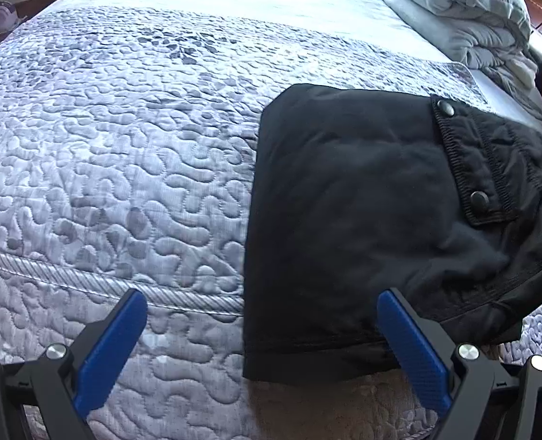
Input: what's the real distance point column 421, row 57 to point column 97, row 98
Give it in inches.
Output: 33.2 in
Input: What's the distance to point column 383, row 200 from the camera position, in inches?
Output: 6.7 in
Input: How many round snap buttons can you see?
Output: I can see two round snap buttons.
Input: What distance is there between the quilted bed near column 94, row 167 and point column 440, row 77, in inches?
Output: 32.1 in
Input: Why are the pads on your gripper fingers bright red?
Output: They aren't red; the pads on my gripper fingers are blue.
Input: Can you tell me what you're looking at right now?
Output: I see a folded black garment lying on a pale quilted bed cover, with my two gripper fingers in the foreground and some bunched bedding at the top right.
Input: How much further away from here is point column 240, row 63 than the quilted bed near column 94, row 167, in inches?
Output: 6.9 in
